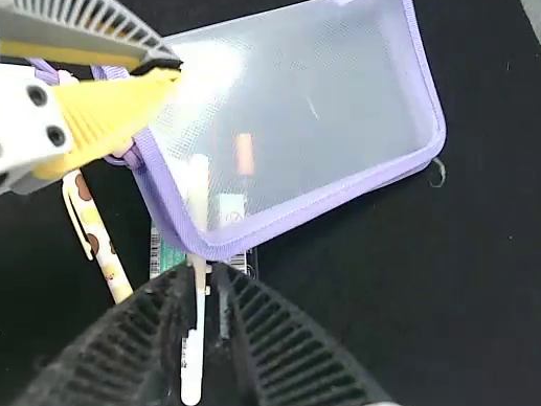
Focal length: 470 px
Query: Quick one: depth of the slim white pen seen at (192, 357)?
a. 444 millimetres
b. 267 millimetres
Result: b.
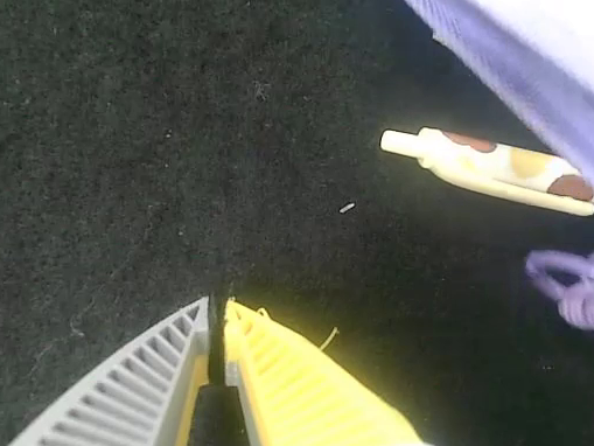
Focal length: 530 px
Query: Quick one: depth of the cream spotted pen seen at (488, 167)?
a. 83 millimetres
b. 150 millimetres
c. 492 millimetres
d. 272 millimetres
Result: b.
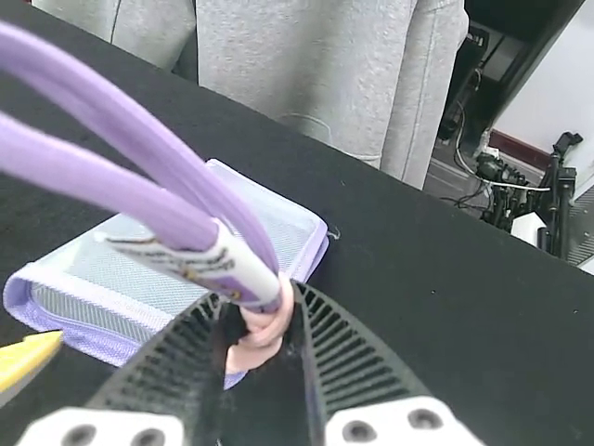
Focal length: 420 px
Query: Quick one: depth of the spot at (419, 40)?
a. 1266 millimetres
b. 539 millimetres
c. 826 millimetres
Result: b.
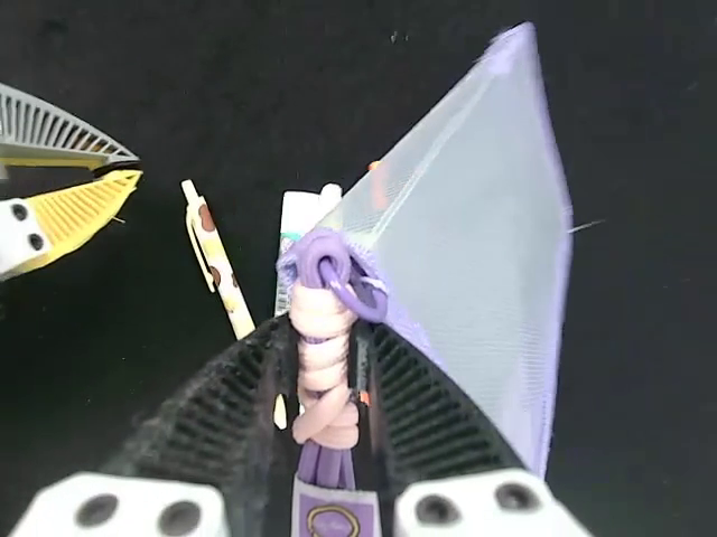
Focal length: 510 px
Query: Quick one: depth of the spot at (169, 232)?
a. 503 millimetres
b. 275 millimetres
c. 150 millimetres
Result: b.
